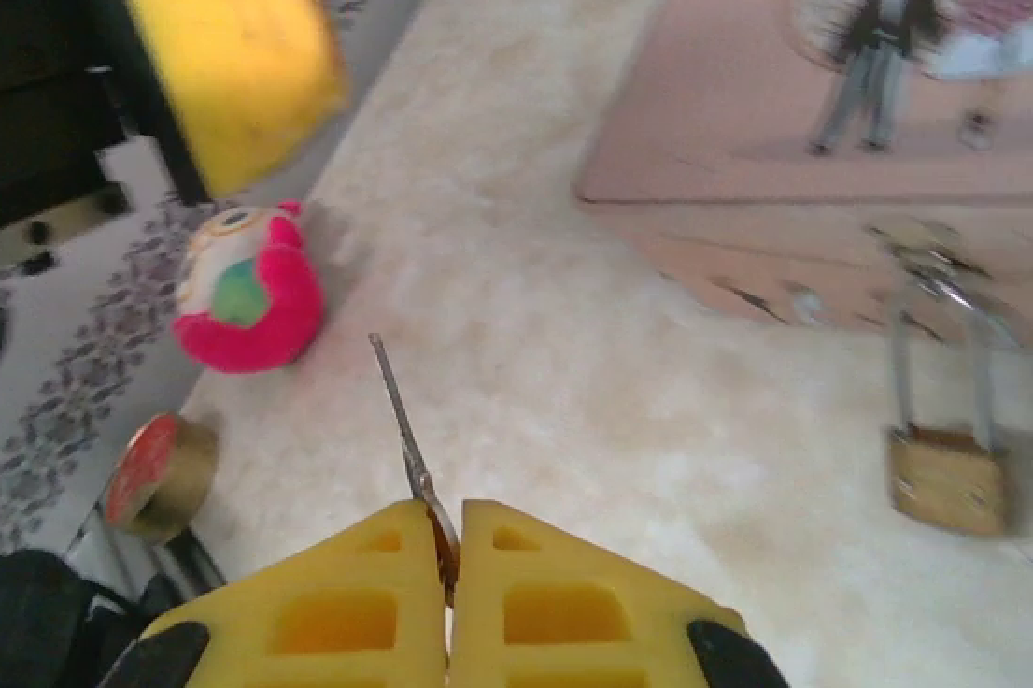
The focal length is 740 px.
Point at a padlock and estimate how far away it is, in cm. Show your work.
Pixel: (948, 473)
Opposite edges: (929, 256), (954, 530)
Apparent size = sqrt((954 - 929)^2 + (530 - 256)^2) = 275 px
Actual size ≈ 7.9 cm
Distance = focal length * actual size / apparent size = 740 * 7.9 / 275 = 21.3 cm
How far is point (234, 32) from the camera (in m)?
0.15
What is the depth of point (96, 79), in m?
0.18
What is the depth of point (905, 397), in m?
0.23
